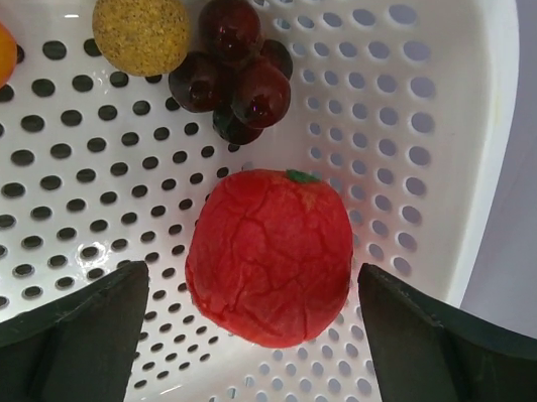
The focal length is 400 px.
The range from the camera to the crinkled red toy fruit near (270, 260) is 13.3 centimeters.
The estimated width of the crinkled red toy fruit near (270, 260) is 6.2 centimeters.
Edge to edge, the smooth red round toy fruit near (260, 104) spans 2.0 centimeters.
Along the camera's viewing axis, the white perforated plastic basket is 14.2 centimeters out.
